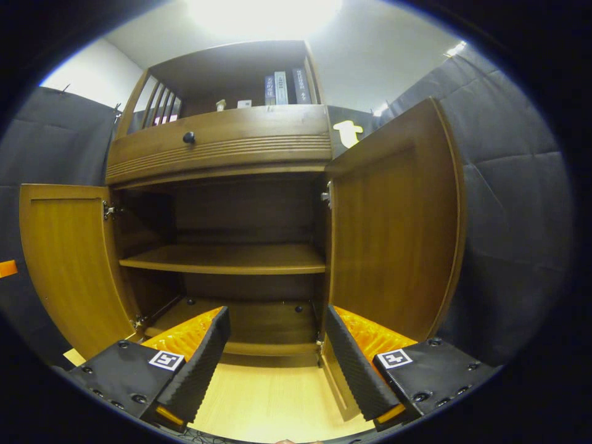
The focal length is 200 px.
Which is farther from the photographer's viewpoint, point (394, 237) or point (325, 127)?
point (325, 127)

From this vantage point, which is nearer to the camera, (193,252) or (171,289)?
(193,252)

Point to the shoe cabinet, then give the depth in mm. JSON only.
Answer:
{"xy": [226, 154], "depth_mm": 334}

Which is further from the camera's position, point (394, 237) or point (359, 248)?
point (359, 248)

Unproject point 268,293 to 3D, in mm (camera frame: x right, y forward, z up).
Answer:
(-103, 722, -315)

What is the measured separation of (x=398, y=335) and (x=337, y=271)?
0.265 meters

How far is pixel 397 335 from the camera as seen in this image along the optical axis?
8.7cm

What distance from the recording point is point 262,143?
1.110 ft

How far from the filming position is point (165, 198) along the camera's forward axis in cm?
60.4

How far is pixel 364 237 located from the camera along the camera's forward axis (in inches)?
9.28

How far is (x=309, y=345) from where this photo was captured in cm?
45.9

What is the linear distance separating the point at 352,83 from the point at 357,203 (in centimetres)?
148.4

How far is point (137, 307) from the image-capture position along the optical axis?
41.5cm

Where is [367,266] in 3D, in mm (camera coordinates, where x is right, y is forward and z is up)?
(89, 226, -61)

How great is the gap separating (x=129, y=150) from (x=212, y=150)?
23.9 cm

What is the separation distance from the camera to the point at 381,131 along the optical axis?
15.7 centimetres

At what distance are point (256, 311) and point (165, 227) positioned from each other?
1.575 feet

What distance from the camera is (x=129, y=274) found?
1.346ft
